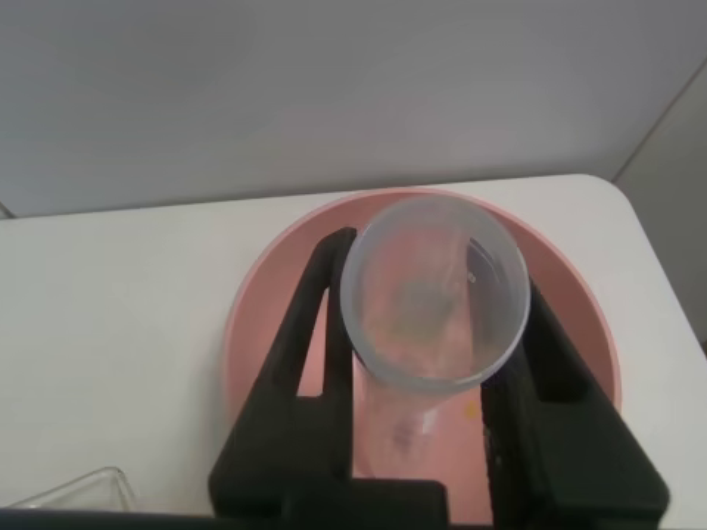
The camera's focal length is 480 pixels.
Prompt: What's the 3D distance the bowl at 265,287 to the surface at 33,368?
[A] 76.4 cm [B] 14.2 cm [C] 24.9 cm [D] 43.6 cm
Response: [B]

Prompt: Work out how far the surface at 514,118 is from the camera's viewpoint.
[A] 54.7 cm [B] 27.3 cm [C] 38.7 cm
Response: [B]

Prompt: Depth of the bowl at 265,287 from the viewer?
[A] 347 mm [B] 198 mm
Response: [B]

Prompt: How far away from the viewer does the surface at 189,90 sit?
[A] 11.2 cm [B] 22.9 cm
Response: [B]

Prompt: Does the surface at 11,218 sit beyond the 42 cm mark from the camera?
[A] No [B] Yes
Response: [A]

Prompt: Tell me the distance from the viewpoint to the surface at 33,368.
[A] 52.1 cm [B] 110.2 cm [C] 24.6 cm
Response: [C]

